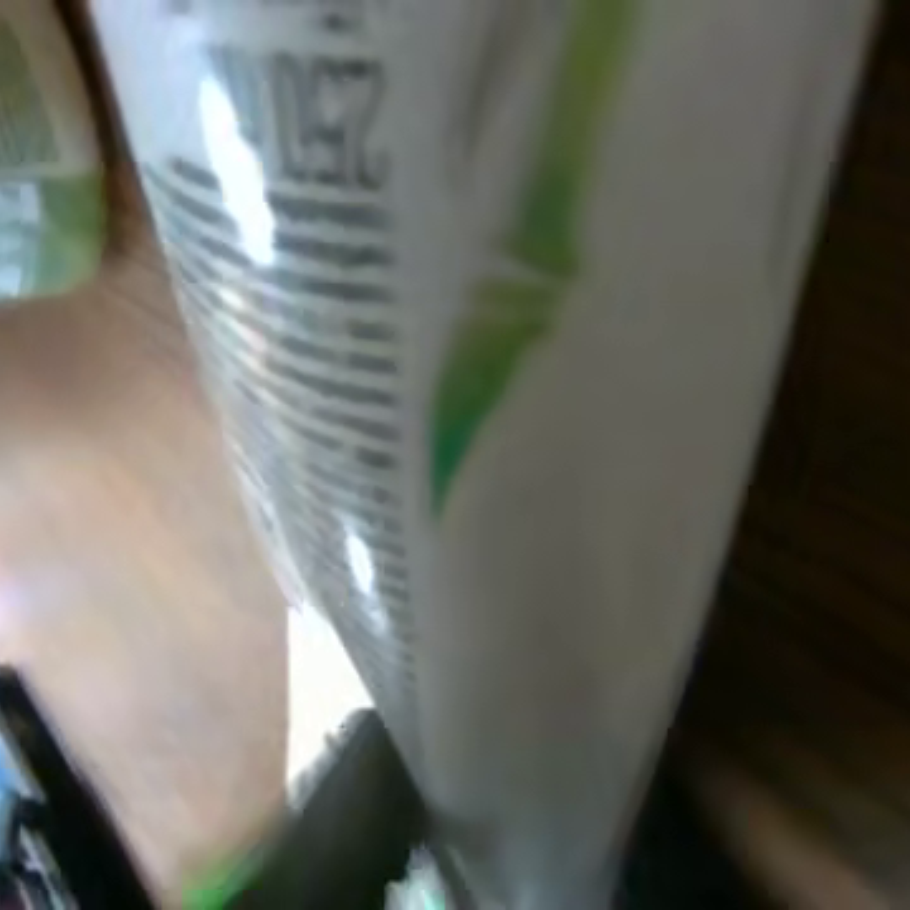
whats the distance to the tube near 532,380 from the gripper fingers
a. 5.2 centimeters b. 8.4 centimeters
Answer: a.
